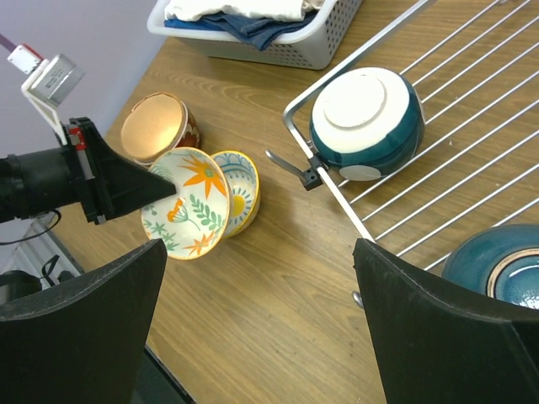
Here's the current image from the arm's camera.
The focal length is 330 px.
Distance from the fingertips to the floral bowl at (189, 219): 26 cm.
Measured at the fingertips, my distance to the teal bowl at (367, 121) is 19 cm.
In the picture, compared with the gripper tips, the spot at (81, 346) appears lower.
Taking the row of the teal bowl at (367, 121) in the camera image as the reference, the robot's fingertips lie below it.
